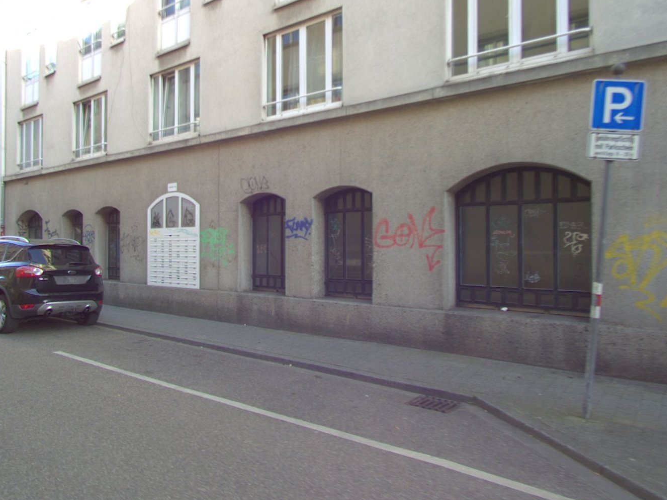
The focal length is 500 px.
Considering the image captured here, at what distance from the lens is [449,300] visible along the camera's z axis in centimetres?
714

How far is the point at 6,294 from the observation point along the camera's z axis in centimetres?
824

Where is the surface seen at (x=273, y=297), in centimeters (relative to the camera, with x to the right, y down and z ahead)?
(-107, 81, 887)

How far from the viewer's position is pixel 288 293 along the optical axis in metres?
9.06

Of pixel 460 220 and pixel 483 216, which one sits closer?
pixel 460 220

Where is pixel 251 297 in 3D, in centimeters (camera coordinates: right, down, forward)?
(-151, 85, 913)

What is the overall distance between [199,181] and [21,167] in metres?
8.60

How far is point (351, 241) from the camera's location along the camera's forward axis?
8452mm

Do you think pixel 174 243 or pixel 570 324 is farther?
pixel 174 243

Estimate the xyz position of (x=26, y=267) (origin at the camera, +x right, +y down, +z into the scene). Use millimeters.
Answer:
(-5253, 305, 8057)

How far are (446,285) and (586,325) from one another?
168 centimetres

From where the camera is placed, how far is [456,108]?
7.11m

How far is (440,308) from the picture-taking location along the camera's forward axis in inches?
285

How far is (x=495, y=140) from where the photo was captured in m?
6.84

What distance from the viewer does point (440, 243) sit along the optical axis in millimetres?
7253

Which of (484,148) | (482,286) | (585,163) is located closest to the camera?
(585,163)

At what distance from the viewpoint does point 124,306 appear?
11277mm

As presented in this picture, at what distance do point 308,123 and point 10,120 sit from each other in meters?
11.9

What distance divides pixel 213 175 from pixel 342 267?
121 inches

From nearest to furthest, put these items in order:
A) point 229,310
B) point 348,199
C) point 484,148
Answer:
point 484,148
point 348,199
point 229,310

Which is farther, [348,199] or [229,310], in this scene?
[229,310]

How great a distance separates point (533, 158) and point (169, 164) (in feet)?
23.4

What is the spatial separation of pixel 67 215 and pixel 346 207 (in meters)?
8.72
